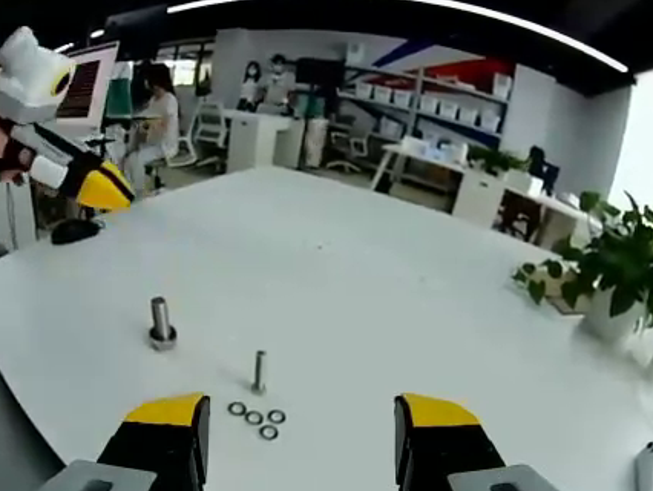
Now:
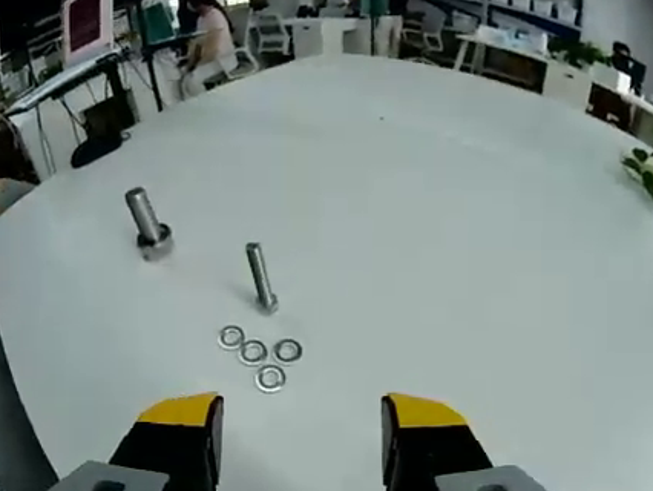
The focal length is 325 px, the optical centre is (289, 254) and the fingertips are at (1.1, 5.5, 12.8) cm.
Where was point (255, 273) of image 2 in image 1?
[257, 371]
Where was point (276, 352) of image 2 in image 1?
[271, 418]
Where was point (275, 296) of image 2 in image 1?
[264, 384]
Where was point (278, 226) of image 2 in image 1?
[259, 325]
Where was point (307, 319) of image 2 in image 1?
[292, 398]
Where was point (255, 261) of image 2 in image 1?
[260, 363]
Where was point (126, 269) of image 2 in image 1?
[137, 357]
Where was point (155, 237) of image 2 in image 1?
[165, 336]
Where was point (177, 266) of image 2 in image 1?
[181, 357]
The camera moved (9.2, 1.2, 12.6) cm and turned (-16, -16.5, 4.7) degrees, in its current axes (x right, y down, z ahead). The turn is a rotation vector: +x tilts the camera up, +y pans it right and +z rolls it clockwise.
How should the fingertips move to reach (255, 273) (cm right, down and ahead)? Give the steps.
In image 1: (257, 371)
Lens distortion: small
Corrected for the turn = (257, 371) rotated by (16, 16.5, -4.7) degrees = (357, 274)
Disparity in x = 357 - 255 = 102 px
Pixels from centre = 357 - 289 = 68 px
Depth = (focal length * move right - pixels from centre * move ahead) / disparity = (325 * 9.2 - 68 * 12.6) / 102 = (2990 - 856.8) / 102 = 2133.2 / 102 = 20.9 cm
Right of the camera = (x - centre x) * depth / focal length = (255 - 289) * 20.9 / 325 = -2.2 cm
Down from the camera = (y - centre y) * depth / focal length = (273 - 254) * 20.9 / 325 = 1.2 cm
From the fingertips = (right, down, depth) - fingertips = (-2.2, 1.2, 20.9) - (1.1, 5.5, 12.8) = (-3.3, -4.3, 8.1) cm
If I closed now, would that point be between the fingertips? no
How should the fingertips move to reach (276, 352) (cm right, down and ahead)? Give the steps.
In image 1: (271, 418)
Lens distortion: large, but it mostly cancels out here
Corrected for the turn = (271, 418) rotated by (16, 16.5, -4.7) degrees = (373, 316)
Disparity in x = 373 - 276 = 97 px
Pixels from centre = 373 - 289 = 84 px
Depth = (focal length * move right - pixels from centre * move ahead) / disparity = (325 * 9.2 - 84 * 12.6) / 97 = (2990 - 1058.4) / 97 = 1931.6 / 97 = 19.9 cm
Right of the camera ~ -0.8 cm
Down from the camera ~ 6.2 cm
From the fingertips = (right, down, depth) - fingertips = (-0.8, 6.2, 19.9) - (1.1, 5.5, 12.8) = (-1.9, 0.7, 7.1) cm
If I closed now, would that point be between the fingertips? no
